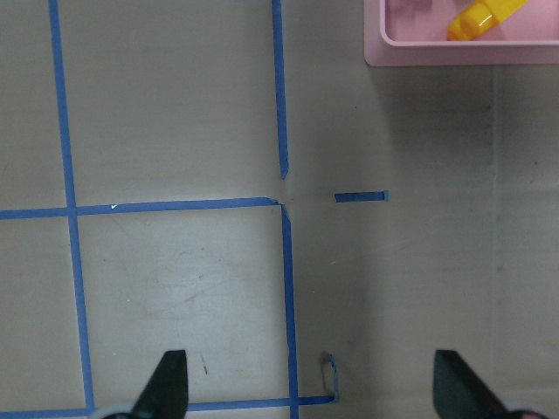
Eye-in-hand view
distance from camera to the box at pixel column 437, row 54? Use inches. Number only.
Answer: 15.7
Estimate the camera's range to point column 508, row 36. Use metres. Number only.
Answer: 0.444
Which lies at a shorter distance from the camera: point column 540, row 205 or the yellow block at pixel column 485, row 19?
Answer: yellow block at pixel column 485, row 19
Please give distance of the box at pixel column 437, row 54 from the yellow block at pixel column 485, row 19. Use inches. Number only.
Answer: 2.2
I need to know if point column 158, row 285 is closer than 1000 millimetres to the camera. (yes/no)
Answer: Yes
